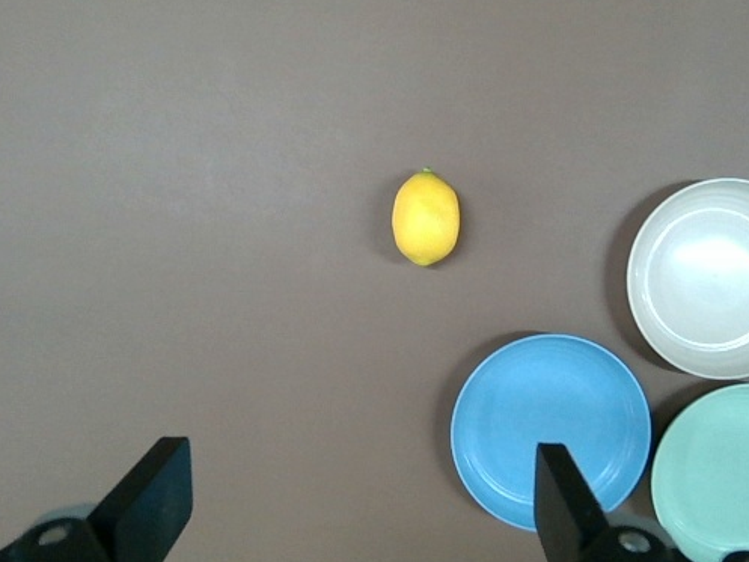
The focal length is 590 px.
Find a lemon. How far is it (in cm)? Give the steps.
Position in the image: (424, 207)
Edges: (425, 169), (425, 265)
Apparent size = 265 - 169 = 96 px
Physical size: about 9.0 cm
Depth = focal length * physical size / apparent size = 590 * 9.0 / 96 = 55.3 cm
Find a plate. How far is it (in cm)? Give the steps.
Position in the image: (549, 387)
Edges: (452, 453), (646, 403)
Apparent size = sqrt((646 - 452)^2 + (453 - 403)^2) = 200 px
Physical size: about 19.8 cm
Depth = focal length * physical size / apparent size = 590 * 19.8 / 200 = 58.4 cm
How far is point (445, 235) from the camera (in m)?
0.533
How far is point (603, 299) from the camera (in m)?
0.595
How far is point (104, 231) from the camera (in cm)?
58.7
